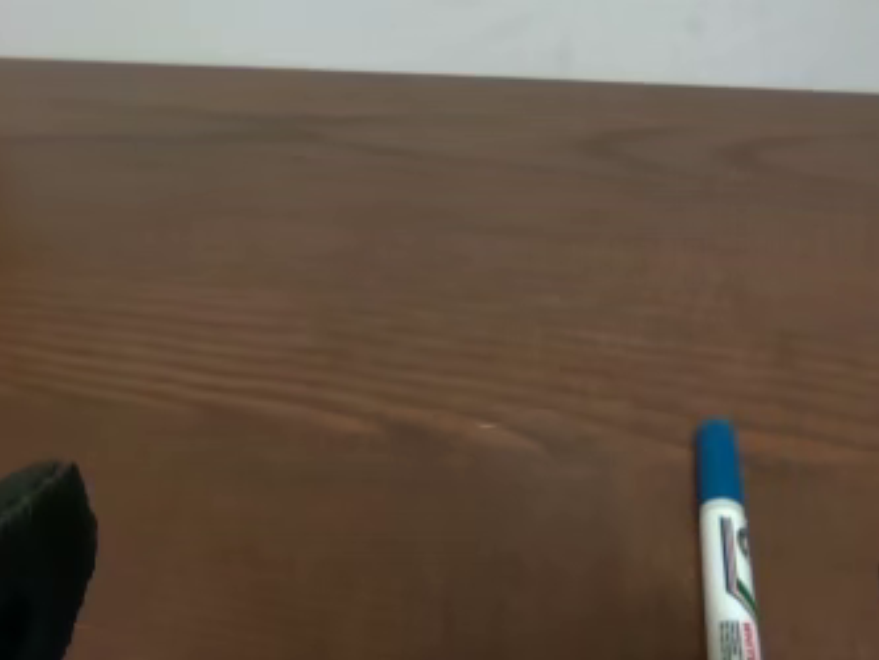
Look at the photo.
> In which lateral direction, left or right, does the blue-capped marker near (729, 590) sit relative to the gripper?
Easy: right.
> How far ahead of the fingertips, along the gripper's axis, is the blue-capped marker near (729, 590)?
Approx. 105 mm.
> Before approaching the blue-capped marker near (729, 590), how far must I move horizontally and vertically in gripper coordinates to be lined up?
The gripper should go 73 mm to the right and 138 mm down.
